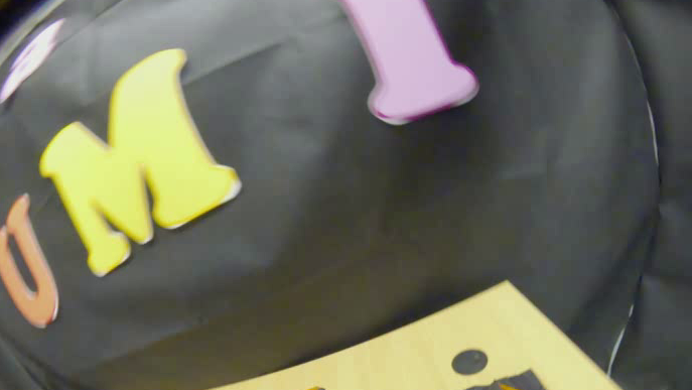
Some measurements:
Between the spot at pixel (510, 345) and the spot at pixel (228, 284), the one that lies farther from the camera is the spot at pixel (228, 284).
Straight-line distance, the spot at pixel (136, 182) to the tabletop located at (412, 363): 52.0 cm.
The real-world distance between the spot at pixel (639, 208) and the spot at pixel (228, 284) is approximately 73.4 cm.
As the crow flies, the spot at pixel (668, 165) to the spot at pixel (510, 345) is 49.5 cm.
